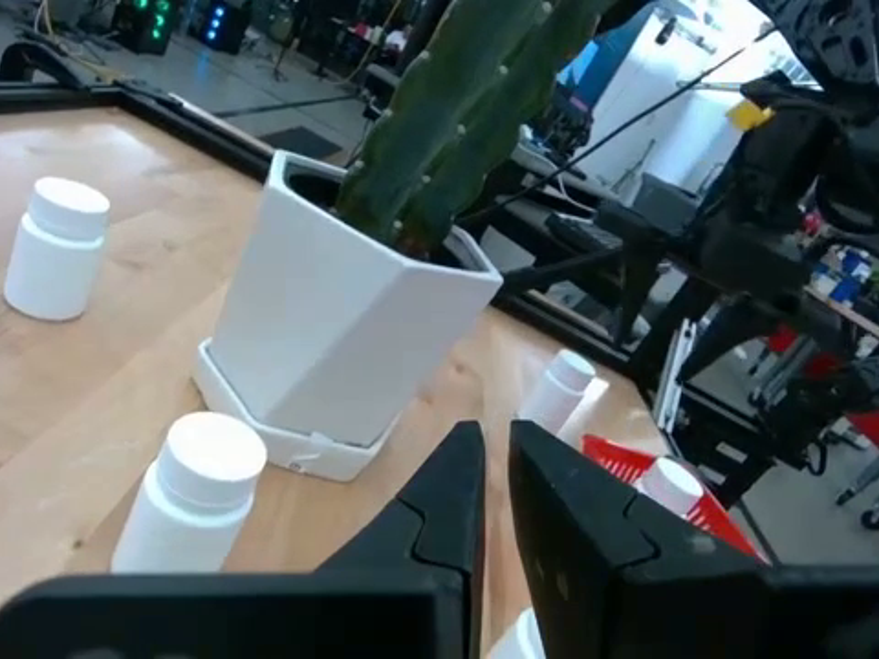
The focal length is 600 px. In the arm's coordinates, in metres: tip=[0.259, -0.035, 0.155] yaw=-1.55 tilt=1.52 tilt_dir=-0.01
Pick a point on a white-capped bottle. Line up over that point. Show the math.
White-capped bottle: pixel (195, 500)
Going straight down, the gripper lands: below the image
Offset right in the image ≈ -0.047 m
Offset up in the image ≈ 0.072 m
Image right, in the arm's axes = (cos(yaw), sin(yaw)) = (cos(-1.55), sin(-1.55)) = (0.021, -1.000)
Image up, in the arm's axes = (-sin(yaw), cos(yaw)) = (1.000, 0.021)
Move = offset right × image right + offset up × image up = -0.047 × (0.021, -1.000) + 0.072 × (1.000, 0.021) = (0.071, 0.049) m
Target = tip + move = (0.259, -0.035) + (0.071, 0.049) = (0.330, 0.014) m
Distance to move = √(0.071² + 0.049²) = 0.086 m
Already lined up (within 0.02 m)? 0.086 ≥ 0.02, so no
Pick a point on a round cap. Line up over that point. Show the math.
Round cap: pixel (209, 464)
Going straight down, the gripper lands: below the image
Offset right in the image ≈ -0.047 m
Offset up in the image ≈ 0.077 m
Image right, in the arm's axes = (cos(yaw), sin(yaw)) = (cos(-1.55), sin(-1.55)) = (0.021, -1.000)
Image up, in the arm's axes = (-sin(yaw), cos(yaw)) = (1.000, 0.021)
Move = offset right × image right + offset up × image up = -0.047 × (0.021, -1.000) + 0.077 × (1.000, 0.021) = (0.076, 0.049) m
Target = tip + move = (0.259, -0.035) + (0.076, 0.049) = (0.335, 0.014) m
Distance to move = √(0.076² + 0.049²) = 0.090 m
Already lined up (within 0.02 m)? 0.090 ≥ 0.02, so no
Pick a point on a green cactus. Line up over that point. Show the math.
Green cactus: pixel (429, 125)
Going straight down, the gripper lands: below the image
Offset right in the image ≈ -0.032 m
Offset up in the image ≈ 0.205 m
Image right, in the arm's axes = (cos(yaw), sin(yaw)) = (cos(-1.55), sin(-1.55)) = (0.021, -1.000)
Image up, in the arm's axes = (-sin(yaw), cos(yaw)) = (1.000, 0.021)
Move = offset right × image right + offset up × image up = -0.032 × (0.021, -1.000) + 0.205 × (1.000, 0.021) = (0.204, 0.036) m
Target = tip + move = (0.259, -0.035) + (0.204, 0.036) = (0.463, 0.001) m
Distance to move = √(0.204² + 0.036²) = 0.207 m
Already lined up (within 0.02 m)? 0.207 ≥ 0.02, so no
